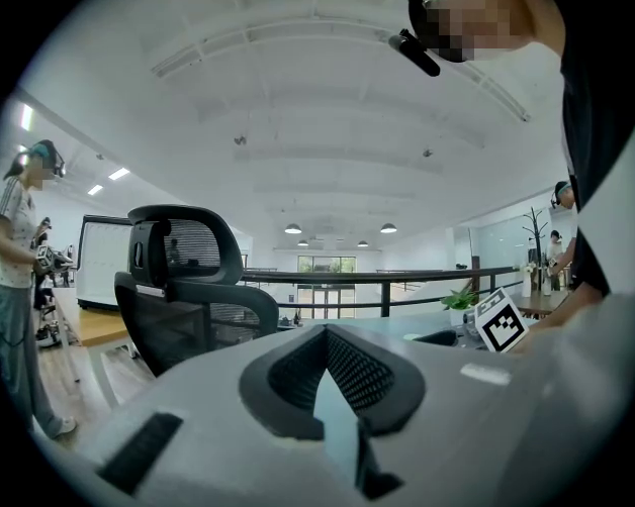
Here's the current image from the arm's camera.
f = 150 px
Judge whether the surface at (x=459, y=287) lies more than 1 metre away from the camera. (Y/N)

Y

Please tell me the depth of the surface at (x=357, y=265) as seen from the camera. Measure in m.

6.31

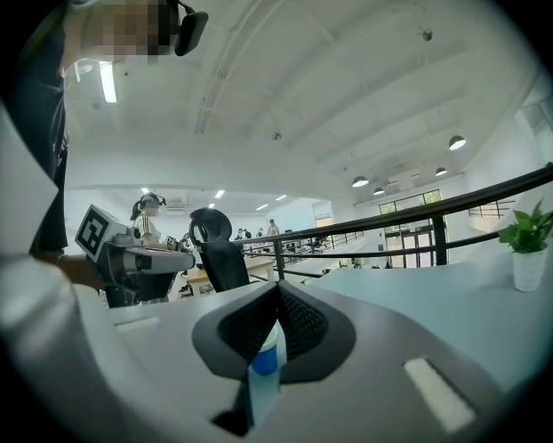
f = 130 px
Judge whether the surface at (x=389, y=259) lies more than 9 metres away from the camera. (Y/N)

N

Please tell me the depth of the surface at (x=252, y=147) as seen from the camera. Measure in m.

3.14

